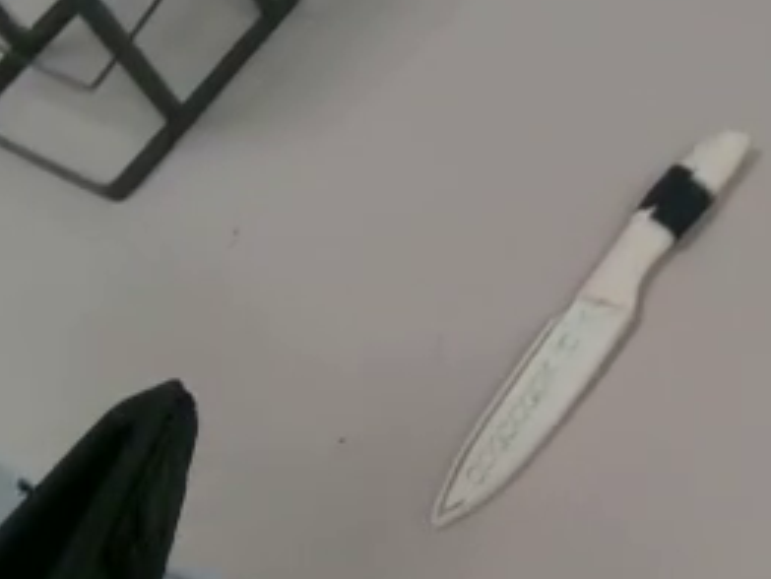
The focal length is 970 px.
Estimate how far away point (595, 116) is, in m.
0.403
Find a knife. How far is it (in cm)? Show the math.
Location: (568, 358)
Opposite edges: (438, 525), (738, 133)
Apparent size = √((738 - 438)² + (525 - 133)²) = 494 px
Actual size ≈ 19.5 cm
Depth = focal length · actual size / apparent size = 970 · 19.5 / 494 = 38.3 cm
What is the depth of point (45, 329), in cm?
41.7
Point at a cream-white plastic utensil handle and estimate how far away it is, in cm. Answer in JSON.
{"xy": [692, 184], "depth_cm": 37.4}
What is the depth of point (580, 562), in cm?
33.3
